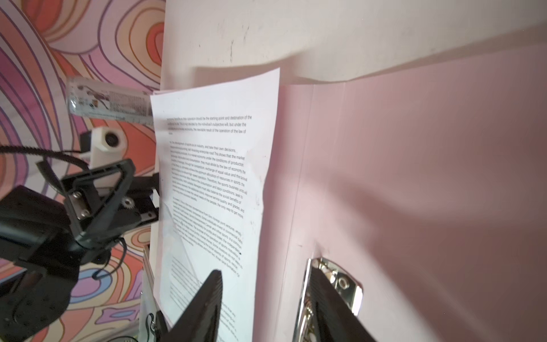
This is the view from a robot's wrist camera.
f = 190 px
- If the files is to end up where the small bottle near x=109, y=102 is now, must it go left or right in the camera view?
= left
- Suppose the files stays put and the gripper edges right from the camera's view. Does the gap between them shrink?
= no
- To get farther from the small bottle near x=109, y=102, which way should the gripper slide sideways in the camera's view, right or left?
= right
- Suppose one were moved onto the camera's line of sight to the other, both keeping their distances. Which of the files or the small bottle near x=109, y=102 would do the blocking?
= the files
